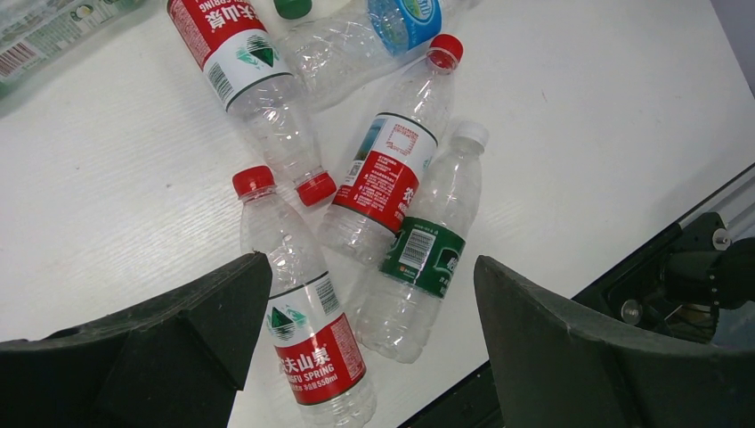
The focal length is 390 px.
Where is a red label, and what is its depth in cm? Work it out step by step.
Pixel: (323, 367)
Opposite edges: (288, 380), (357, 346)
Size in the image = sqrt((357 - 288)^2 + (380 - 346)^2) = 77 px
True size ≈ 6.0 cm
Distance from the camera = focal length * true size / size in the image = 390 * 6.0 / 77 = 30.4 cm
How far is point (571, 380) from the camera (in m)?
0.071
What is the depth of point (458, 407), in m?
0.390
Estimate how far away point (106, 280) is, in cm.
31.8
